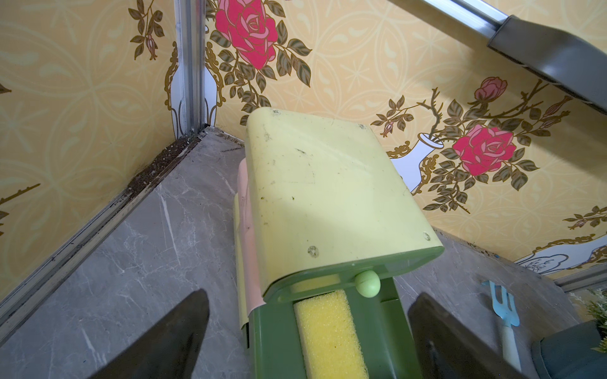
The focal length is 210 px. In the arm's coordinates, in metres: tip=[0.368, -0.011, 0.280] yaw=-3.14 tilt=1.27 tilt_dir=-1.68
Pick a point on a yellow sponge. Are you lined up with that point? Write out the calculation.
Yellow sponge: pixel (325, 322)
Spot straight below the gripper: (232, 372)
Gap right in the picture ~ 0.089 m
Gap up in the picture ~ 0.038 m
Picture right, in the arm's axes = (cos(yaw), sin(yaw)) = (cos(-3.14), sin(-3.14)) = (-1.000, -0.002)
Picture up, in the arm's axes = (-sin(yaw), cos(yaw)) = (0.002, -1.000)
Move = gap right * picture right + gap up * picture up = 0.089 * (-1.000, -0.002) + 0.038 * (0.002, -1.000) = (-0.089, -0.038) m
Goal = tip + move = (0.368, -0.011) + (-0.089, -0.038) = (0.279, -0.049) m
Distance to move = sqrt((-0.089)**2 + (-0.038)**2) = 0.097 m
Lined up (within 0.02 m)? 0.097 >= 0.02, so no
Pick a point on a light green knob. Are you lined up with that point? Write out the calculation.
Light green knob: pixel (367, 283)
Spot straight below the gripper: (232, 372)
Gap right in the picture ~ 0.089 m
Gap up in the picture ~ 0.047 m
Picture right, in the arm's axes = (cos(yaw), sin(yaw)) = (cos(-3.14), sin(-3.14)) = (-1.000, -0.002)
Picture up, in the arm's axes = (-sin(yaw), cos(yaw)) = (0.002, -1.000)
Move = gap right * picture right + gap up * picture up = 0.089 * (-1.000, -0.002) + 0.047 * (0.002, -1.000) = (-0.089, -0.047) m
Goal = tip + move = (0.368, -0.011) + (-0.089, -0.047) = (0.279, -0.058) m
Distance to move = sqrt((-0.089)**2 + (-0.047)**2) = 0.101 m
Lined up (within 0.02 m)? 0.101 >= 0.02, so no
